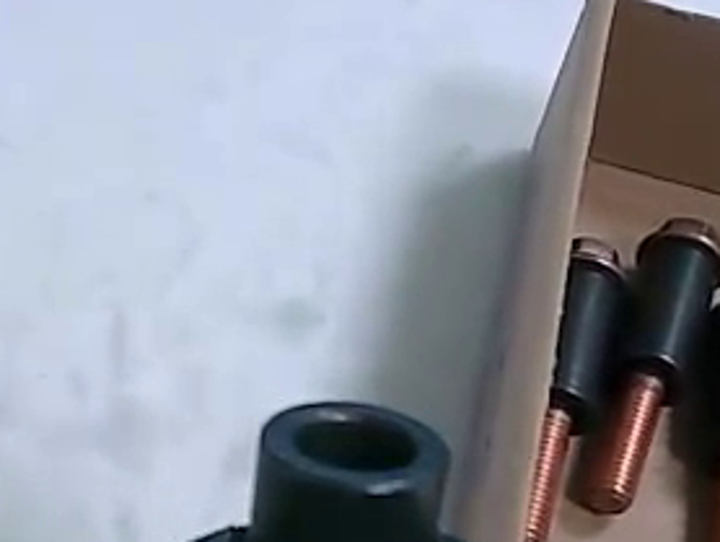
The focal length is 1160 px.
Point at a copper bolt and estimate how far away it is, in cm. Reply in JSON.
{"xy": [615, 462], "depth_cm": 23.3}
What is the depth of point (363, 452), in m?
0.133
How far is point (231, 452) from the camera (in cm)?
23.5
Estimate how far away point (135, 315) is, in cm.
25.0
